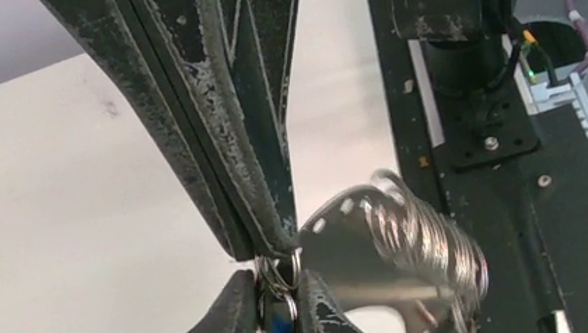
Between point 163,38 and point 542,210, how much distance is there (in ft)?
1.38

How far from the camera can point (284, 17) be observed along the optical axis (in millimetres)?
133

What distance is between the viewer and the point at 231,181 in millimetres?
106

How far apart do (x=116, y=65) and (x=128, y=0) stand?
0.035ft

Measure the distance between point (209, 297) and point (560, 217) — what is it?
29.4cm

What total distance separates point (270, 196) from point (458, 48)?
1.389 ft

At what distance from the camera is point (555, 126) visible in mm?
493

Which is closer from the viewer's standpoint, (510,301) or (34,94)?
(510,301)

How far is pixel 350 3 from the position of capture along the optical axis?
2.247 ft

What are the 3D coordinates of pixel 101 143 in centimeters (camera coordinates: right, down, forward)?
(-22.4, -2.6, 70.0)

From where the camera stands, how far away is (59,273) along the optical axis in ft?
1.98

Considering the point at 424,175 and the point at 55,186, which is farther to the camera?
the point at 55,186

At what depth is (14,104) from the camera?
813 millimetres

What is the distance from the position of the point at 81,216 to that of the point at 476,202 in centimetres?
40.9

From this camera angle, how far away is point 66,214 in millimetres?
651

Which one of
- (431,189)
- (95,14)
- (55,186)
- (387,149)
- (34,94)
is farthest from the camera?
(34,94)

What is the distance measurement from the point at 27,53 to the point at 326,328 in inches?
35.66

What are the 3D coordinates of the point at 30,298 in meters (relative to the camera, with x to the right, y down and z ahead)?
(-0.269, 0.135, 0.598)

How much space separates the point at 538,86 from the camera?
0.53 metres

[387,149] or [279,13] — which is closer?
[279,13]

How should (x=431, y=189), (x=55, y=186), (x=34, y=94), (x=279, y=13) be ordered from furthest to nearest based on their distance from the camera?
(x=34, y=94) > (x=55, y=186) > (x=431, y=189) > (x=279, y=13)

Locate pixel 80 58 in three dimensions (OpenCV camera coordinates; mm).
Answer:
(-290, -146, 823)

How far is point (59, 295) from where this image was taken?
586mm
